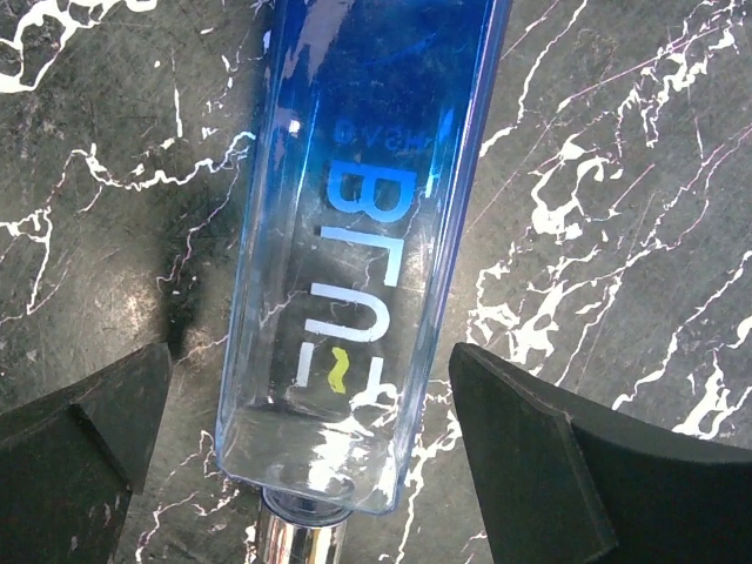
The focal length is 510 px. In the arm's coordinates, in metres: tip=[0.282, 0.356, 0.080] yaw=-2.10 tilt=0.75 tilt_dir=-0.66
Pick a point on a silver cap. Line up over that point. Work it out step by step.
Silver cap: at (288, 535)
Spot straight below the gripper: (308, 350)
Gap right in the picture ≈ -0.005 m
Gap up in the picture ≈ -0.068 m
Picture right, in the arm's axes = (cos(yaw), sin(yaw)) = (cos(-2.10), sin(-2.10)) = (-0.505, -0.863)
Picture up, in the arm's axes = (-sin(yaw), cos(yaw)) = (0.863, -0.505)
Move = gap right · picture right + gap up · picture up = -0.005 · (-0.505, -0.863) + (-0.068) · (0.863, -0.505) = (-0.056, 0.039) m
Target = tip + move = (0.282, 0.356) + (-0.056, 0.039) = (0.226, 0.395) m
Length of the move = √((-0.056)² + 0.039²) = 0.068 m
Lined up to begin with (within 0.02 m)? 0.068 ≥ 0.02, so no
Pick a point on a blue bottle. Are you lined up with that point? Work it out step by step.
Blue bottle: at (382, 64)
Spot straight below the gripper: (308, 350)
Gap right in the picture ≈ 0.019 m
Gap up in the picture ≈ 0.080 m
Picture right, in the arm's axes = (cos(yaw), sin(yaw)) = (cos(-2.10), sin(-2.10)) = (-0.505, -0.863)
Picture up, in the arm's axes = (-sin(yaw), cos(yaw)) = (0.863, -0.505)
Move = gap right · picture right + gap up · picture up = 0.019 · (-0.505, -0.863) + 0.080 · (0.863, -0.505) = (0.059, -0.057) m
Target = tip + move = (0.282, 0.356) + (0.059, -0.057) = (0.341, 0.299) m
Length of the move = √(0.059² + (-0.057)²) = 0.082 m
Lined up (within 0.02 m)? 0.082 ≥ 0.02, so no
